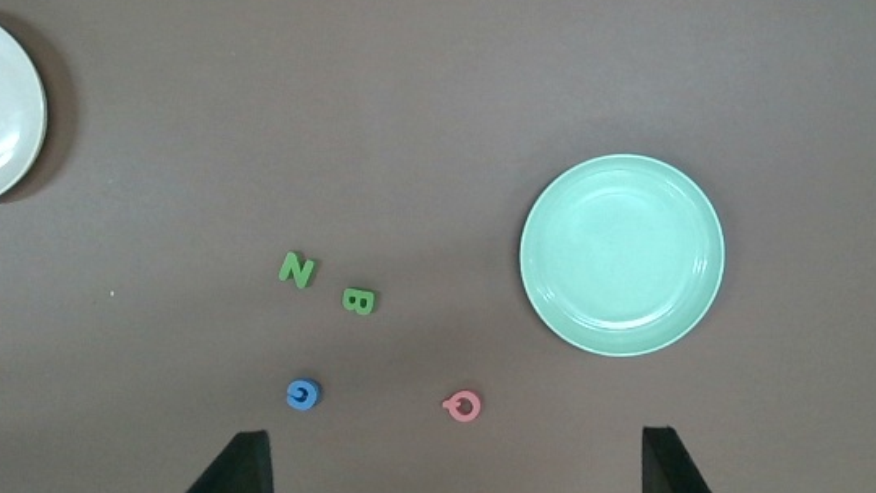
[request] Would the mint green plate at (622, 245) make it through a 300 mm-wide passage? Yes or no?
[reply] yes
